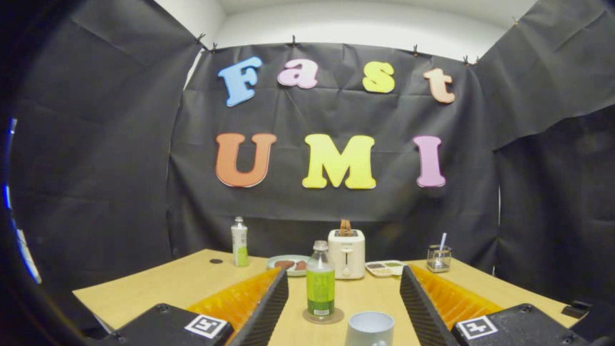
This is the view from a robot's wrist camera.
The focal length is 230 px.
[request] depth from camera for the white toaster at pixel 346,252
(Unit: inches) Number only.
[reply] 26.9
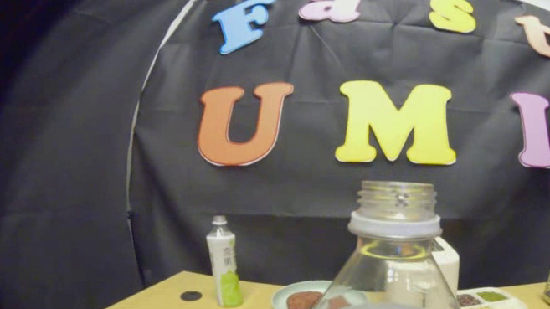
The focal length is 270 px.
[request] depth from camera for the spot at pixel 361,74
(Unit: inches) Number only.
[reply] 30.9
